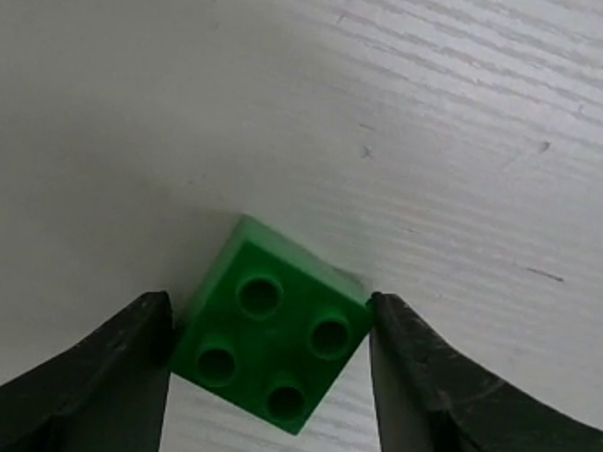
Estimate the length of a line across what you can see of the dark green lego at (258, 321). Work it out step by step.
Real span ~ 3.2 cm
Opposite edges: (201, 287), (340, 370)
Apparent span = sqrt((340 - 201)**2 + (370 - 287)**2) = 162 px
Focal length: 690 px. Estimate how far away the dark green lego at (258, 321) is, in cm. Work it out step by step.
Distance = focal length * real span / apparent span = 690 * 3.2 / 162 = 13.6 cm
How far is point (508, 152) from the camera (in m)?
0.151
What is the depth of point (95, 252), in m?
0.147
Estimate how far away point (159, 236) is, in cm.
14.7
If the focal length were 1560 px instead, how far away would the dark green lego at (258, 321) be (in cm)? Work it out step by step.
Distance = focal length * real span / apparent span = 1560 * 3.2 / 162 = 30.8 cm
